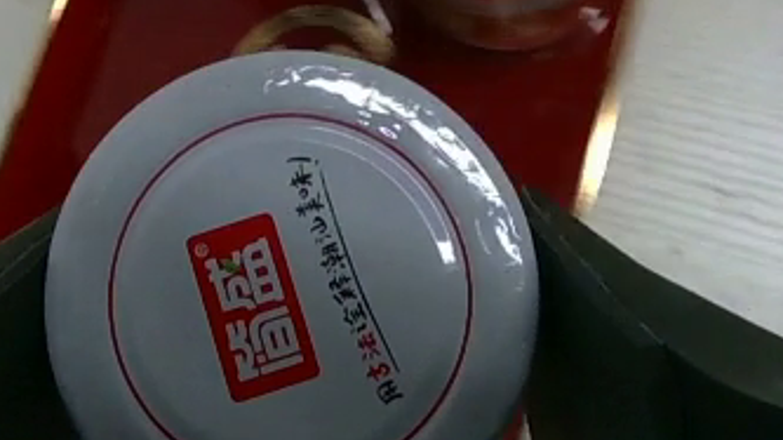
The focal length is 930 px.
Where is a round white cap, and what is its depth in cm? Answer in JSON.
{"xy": [295, 274], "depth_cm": 11.2}
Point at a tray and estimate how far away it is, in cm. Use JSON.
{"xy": [142, 12], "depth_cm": 29.7}
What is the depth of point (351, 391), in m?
0.110
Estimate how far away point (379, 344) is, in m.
0.110
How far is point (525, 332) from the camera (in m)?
0.112
